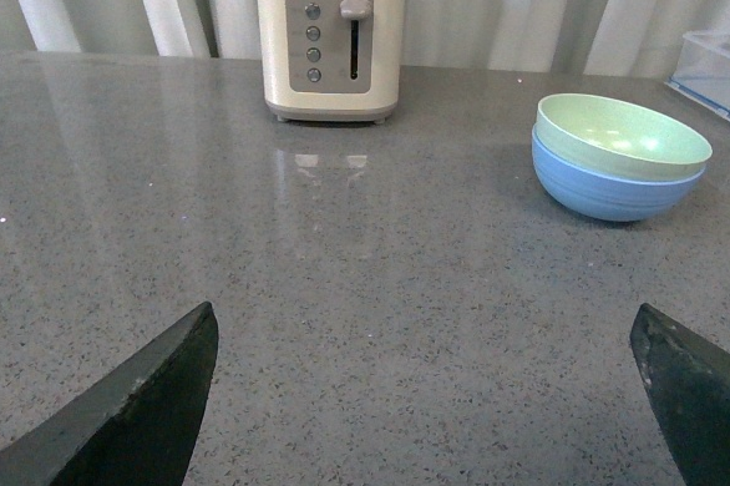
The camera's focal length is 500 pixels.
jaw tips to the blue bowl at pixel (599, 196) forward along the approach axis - 26.2 centimetres.
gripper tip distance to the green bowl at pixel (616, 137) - 43.8 centimetres.
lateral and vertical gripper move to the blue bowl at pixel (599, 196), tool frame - Right 16.7 centimetres, then down 10.8 centimetres.
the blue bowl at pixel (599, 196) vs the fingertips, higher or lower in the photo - Higher.
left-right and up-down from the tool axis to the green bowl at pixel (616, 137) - Right 22.1 centimetres, then down 9.9 centimetres.
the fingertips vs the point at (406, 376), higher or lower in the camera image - Higher.
